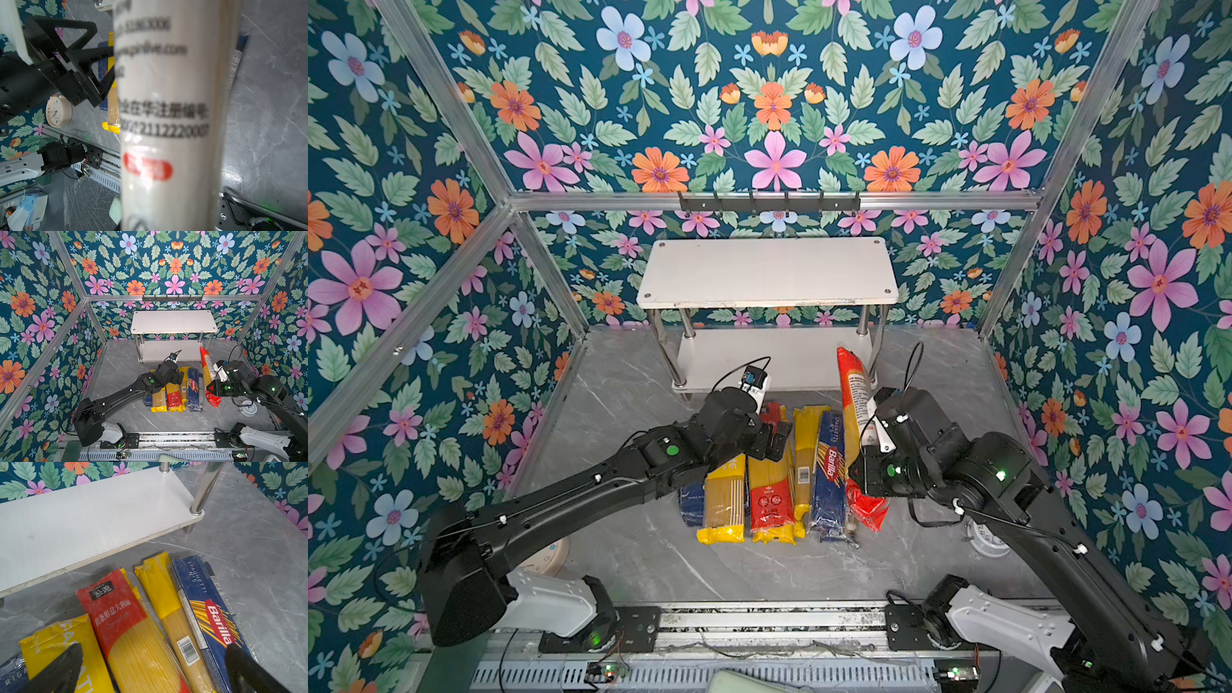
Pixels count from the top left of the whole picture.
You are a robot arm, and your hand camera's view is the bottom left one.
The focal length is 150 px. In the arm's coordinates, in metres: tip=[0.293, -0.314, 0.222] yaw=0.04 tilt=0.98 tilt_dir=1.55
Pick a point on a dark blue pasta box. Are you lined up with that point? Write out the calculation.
Dark blue pasta box: at (5, 676)
Spot straight below the gripper: (144, 655)
Error right in the picture ≈ -0.187 m
Error up in the picture ≈ -0.022 m
Picture right, in the arm's axes = (cos(yaw), sin(yaw)) = (cos(0.04), sin(0.04)) = (0.999, 0.040)
Picture up, in the arm's axes = (-sin(yaw), cos(yaw)) = (-0.040, 0.999)
Move = error right * picture right + error up * picture up = -0.187 * (0.999, 0.040) + (-0.022) * (-0.040, 0.999) = (-0.186, -0.029) m
New position = tip + move = (0.293, -0.314) + (-0.186, -0.029) = (0.107, -0.343) m
Length of the move = sqrt((-0.186)^2 + (-0.029)^2) = 0.188 m
Lined up (within 0.02 m)? 0.188 >= 0.02, so no
